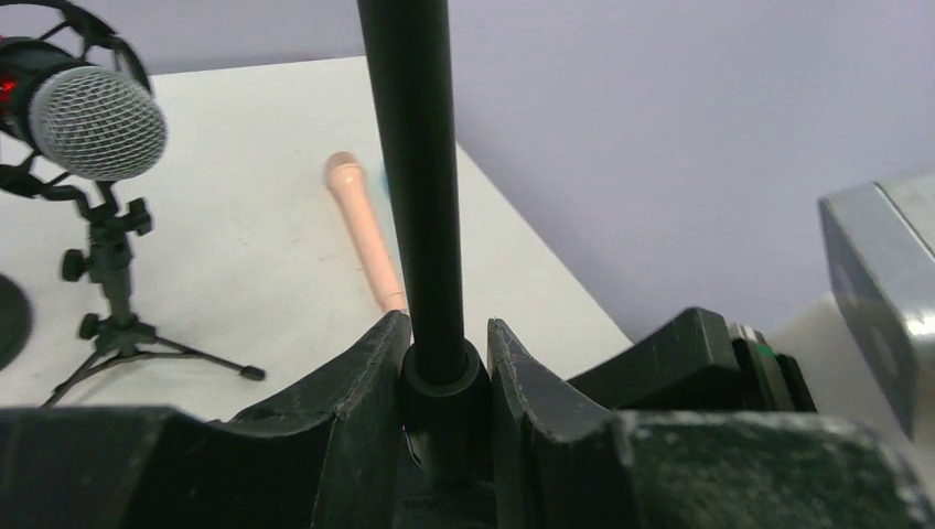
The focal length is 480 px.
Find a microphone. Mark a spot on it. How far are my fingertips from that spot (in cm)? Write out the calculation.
Where the fingertips would meet: pixel (448, 324), depth ≈ 14.9 cm
Microphone: pixel (79, 109), depth ≈ 20.5 cm
Forward = object depth − fingertip depth = 20.5 − 14.9 = 5.6 cm
Right of the fingertips ≈ -16.2 cm
Down from the fingertips ≈ -8.7 cm
Total distance = √(forward² + right² + down²) = √(5.6² + (-16.2)² + (-8.7)²) = 19.2 cm
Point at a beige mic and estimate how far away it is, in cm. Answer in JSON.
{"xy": [345, 171], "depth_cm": 60.9}
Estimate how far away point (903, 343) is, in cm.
8.4
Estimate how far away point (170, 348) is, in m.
0.442
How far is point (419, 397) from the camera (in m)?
0.108
